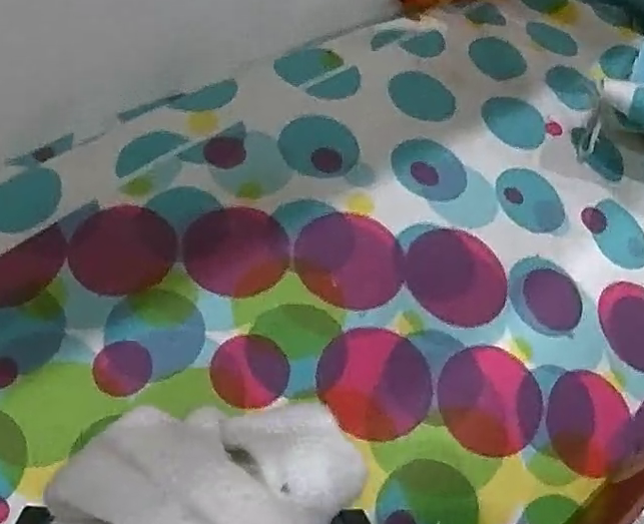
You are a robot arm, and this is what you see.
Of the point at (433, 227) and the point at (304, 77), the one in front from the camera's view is the point at (433, 227).
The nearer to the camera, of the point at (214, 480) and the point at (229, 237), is the point at (214, 480).
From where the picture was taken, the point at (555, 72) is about 0.22 meters away.
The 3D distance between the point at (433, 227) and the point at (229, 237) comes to 0.06 meters.
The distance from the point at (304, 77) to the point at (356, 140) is 0.03 meters.
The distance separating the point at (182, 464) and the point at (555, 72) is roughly 0.20 meters.
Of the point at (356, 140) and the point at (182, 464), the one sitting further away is the point at (356, 140).
